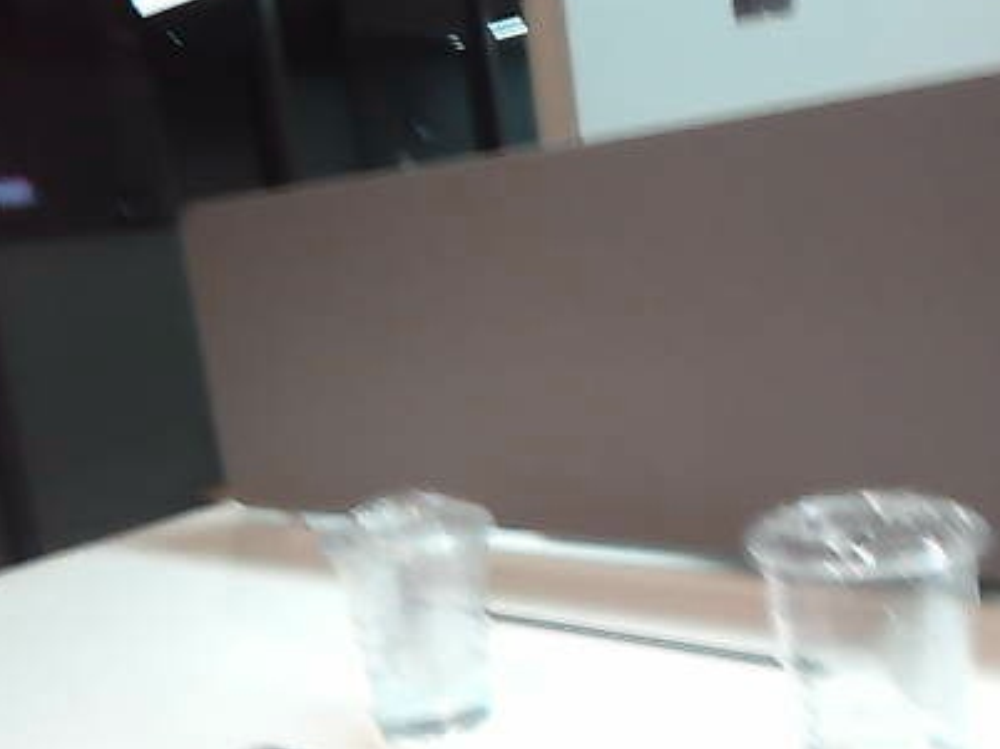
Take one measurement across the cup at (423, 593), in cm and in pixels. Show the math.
True span ≈ 13.7 cm
Edge pixels: (393, 497), (466, 724)
Apparent span = sqrt((466 - 393)^2 + (724 - 497)^2) = 238 px
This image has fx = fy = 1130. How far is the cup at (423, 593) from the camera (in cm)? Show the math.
Depth = focal length * true span / apparent span = 1130 * 13.7 / 238 = 65.0 cm
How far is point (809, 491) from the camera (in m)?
0.792
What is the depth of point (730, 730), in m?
0.606
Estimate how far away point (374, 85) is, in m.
3.860
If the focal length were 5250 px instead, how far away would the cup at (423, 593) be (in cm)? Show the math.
Depth = focal length * true span / apparent span = 5250 * 13.7 / 238 = 302.2 cm
